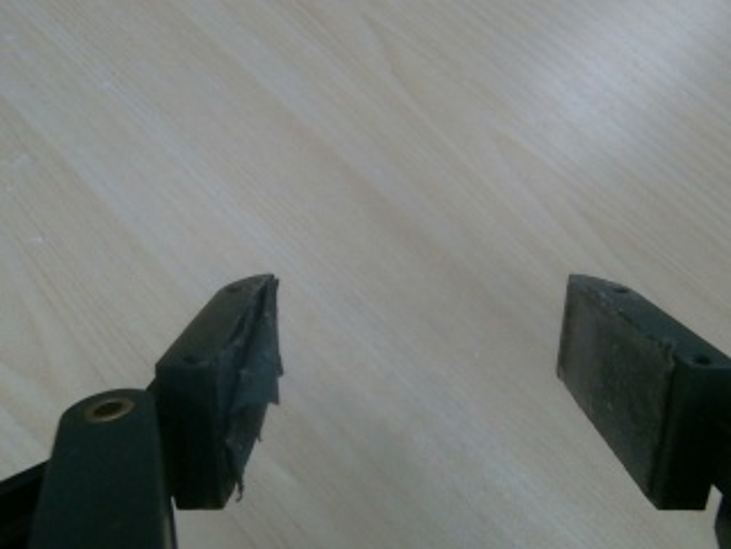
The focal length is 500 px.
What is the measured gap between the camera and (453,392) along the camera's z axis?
17.5 cm

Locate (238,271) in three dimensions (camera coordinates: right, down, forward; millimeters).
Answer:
(-45, -1, 179)

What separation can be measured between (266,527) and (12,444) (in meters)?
0.08

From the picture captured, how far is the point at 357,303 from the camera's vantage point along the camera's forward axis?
182 mm

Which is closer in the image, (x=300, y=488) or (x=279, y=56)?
(x=300, y=488)

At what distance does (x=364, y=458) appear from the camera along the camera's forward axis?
16.2cm

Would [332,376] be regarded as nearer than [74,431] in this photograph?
No

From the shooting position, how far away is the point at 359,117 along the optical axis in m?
0.21

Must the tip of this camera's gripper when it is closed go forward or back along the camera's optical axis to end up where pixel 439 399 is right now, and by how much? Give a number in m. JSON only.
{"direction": "forward", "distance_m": 0.062}

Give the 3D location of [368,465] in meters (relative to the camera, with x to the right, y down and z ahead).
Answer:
(0.001, 0.062, 0.161)

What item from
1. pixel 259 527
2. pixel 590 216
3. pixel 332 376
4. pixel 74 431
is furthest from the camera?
pixel 590 216

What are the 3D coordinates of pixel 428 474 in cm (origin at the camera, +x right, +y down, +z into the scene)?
(2.1, 6.6, 16.3)

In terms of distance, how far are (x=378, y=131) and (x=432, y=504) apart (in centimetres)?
14.7

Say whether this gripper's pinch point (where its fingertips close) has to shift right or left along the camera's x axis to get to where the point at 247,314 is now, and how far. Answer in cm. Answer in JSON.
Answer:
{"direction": "left", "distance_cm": 3.1}

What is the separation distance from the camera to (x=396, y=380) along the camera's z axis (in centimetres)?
17.3

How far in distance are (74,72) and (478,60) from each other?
0.18 meters

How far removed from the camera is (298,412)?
0.16 meters

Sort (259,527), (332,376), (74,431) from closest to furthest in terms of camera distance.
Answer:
(74,431) → (259,527) → (332,376)

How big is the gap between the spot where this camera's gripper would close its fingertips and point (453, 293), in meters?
0.08

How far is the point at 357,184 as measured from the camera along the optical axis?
0.20m

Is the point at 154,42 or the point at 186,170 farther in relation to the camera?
the point at 154,42

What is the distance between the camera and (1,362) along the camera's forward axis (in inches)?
6.04

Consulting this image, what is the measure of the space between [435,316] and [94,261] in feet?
0.40

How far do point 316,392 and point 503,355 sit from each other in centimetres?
7.1

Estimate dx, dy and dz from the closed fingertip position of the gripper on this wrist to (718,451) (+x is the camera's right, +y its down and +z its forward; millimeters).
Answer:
(41, 19, -41)

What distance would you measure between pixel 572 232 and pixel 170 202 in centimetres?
16.4

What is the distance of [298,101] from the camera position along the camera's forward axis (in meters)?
0.21
